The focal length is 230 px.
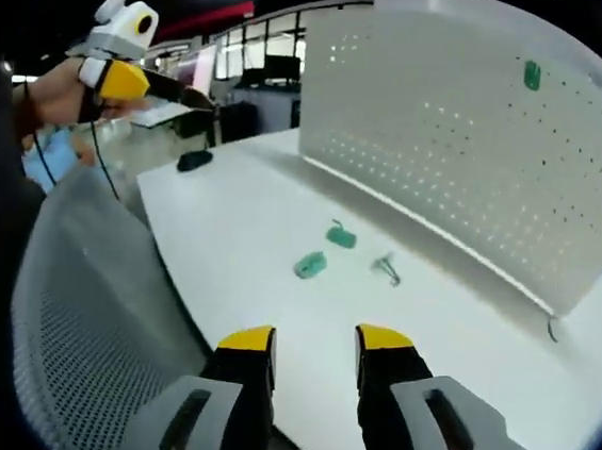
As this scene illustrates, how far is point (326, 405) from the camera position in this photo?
15.5 centimetres

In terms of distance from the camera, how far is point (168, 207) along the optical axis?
0.374 metres

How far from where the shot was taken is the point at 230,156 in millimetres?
564

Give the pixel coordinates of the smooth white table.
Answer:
(237, 225)

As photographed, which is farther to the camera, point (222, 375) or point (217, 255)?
point (217, 255)

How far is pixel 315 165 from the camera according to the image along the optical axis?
53.2 centimetres

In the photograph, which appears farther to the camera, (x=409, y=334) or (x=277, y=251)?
(x=277, y=251)

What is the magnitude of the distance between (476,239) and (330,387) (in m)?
0.322

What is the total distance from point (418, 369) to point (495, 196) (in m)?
0.329

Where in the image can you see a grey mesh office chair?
(87, 319)

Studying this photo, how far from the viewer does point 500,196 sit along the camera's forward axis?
0.239 meters

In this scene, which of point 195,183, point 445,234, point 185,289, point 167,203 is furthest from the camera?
point 195,183

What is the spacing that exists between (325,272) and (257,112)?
2642 mm

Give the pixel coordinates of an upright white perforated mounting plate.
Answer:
(471, 118)

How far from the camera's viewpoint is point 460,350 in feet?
0.609

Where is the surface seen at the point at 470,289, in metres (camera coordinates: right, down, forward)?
(0.247, 0.098, 0.254)

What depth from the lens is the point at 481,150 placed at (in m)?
0.240

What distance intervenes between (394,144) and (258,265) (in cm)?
30.1

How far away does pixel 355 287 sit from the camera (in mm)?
265

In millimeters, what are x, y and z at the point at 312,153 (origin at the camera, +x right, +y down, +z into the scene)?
(27, -172, 527)
